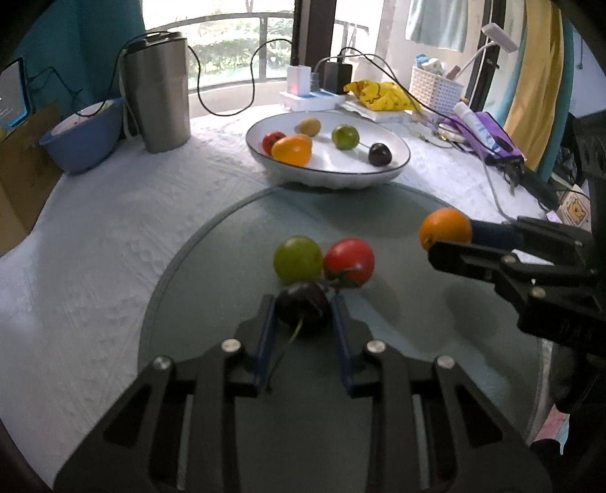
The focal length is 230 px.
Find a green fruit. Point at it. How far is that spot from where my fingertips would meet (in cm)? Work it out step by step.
Where the fingertips would meet: at (300, 305), depth ~ 13.1 cm
Green fruit: at (297, 259), depth ~ 12.7 cm
Ahead = object depth - fingertip depth = 12.7 - 13.1 = -0.4 cm
Right of the fingertips ~ -0.1 cm
Down from the fingertips ~ -2.7 cm
Total distance = sqrt(ahead**2 + right**2 + down**2) = sqrt((-0.4)**2 + (-0.1)**2 + (-2.7)**2) = 2.7 cm
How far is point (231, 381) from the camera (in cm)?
6.4
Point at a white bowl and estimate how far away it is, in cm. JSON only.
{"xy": [331, 173], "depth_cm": 16.9}
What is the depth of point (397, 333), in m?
0.122
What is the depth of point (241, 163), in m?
0.234
